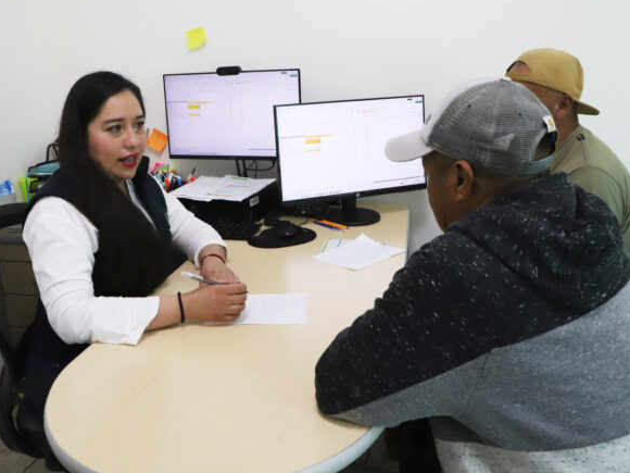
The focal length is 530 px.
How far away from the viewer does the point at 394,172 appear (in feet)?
6.76

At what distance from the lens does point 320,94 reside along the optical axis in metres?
2.27

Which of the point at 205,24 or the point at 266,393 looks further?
the point at 205,24

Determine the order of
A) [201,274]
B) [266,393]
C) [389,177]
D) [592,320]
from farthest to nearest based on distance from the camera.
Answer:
[389,177], [201,274], [266,393], [592,320]

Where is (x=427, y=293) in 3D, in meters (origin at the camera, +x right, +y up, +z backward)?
(0.15, -0.08, -0.74)

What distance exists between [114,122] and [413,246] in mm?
1448

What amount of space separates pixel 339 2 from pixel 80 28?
3.95ft

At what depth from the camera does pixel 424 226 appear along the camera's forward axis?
7.76 feet

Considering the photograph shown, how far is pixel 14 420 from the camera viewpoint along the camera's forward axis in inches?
52.1

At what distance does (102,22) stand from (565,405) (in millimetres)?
2424

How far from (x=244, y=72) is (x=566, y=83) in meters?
1.18

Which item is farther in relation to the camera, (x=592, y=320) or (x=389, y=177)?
(x=389, y=177)

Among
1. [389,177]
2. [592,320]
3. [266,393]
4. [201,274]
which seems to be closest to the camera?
[592,320]

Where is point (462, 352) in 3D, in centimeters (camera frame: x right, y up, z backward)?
(20, -16, -73)

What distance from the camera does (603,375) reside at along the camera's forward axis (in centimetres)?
75

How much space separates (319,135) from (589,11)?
42.4 inches

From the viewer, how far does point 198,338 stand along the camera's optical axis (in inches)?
47.6

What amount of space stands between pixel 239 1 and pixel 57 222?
54.8 inches

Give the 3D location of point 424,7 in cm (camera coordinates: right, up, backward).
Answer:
(42, 89, -208)

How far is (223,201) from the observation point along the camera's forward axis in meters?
2.05

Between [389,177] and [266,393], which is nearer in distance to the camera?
[266,393]

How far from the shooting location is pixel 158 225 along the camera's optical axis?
161 cm

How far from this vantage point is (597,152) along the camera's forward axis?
1605mm
